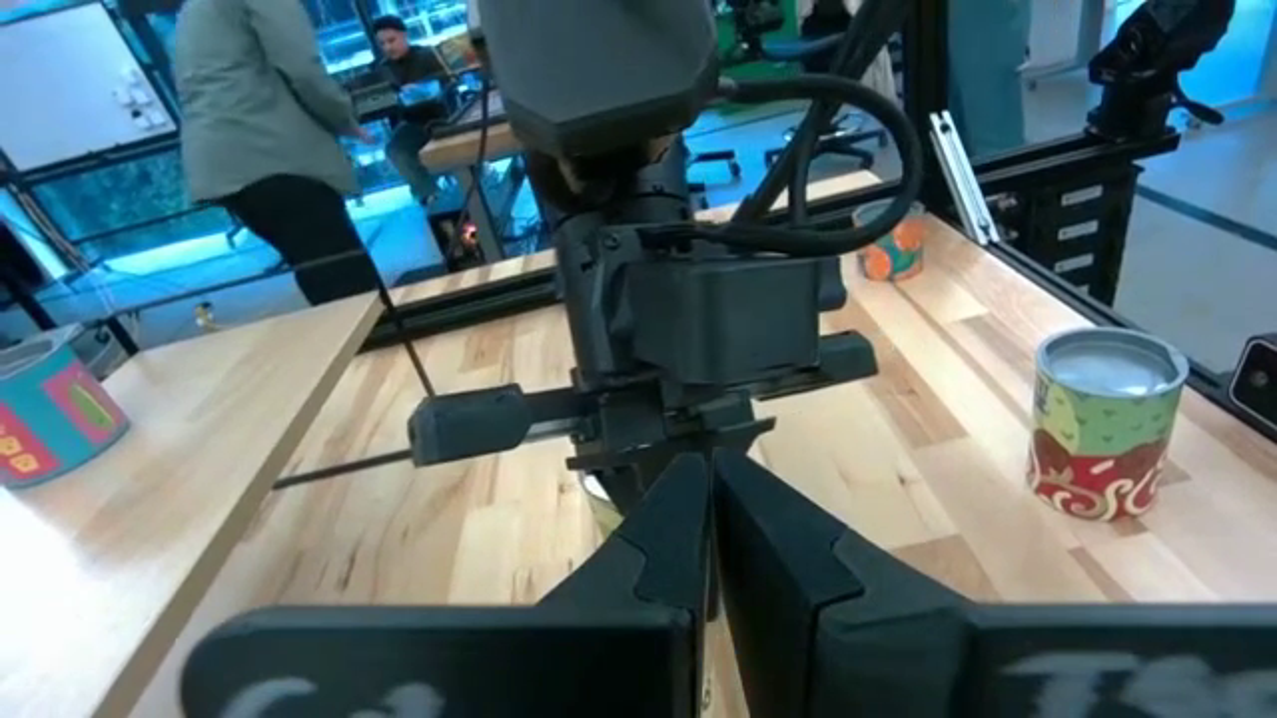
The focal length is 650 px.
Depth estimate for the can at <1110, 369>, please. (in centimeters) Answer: 34.1
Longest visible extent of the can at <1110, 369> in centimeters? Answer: 10.4
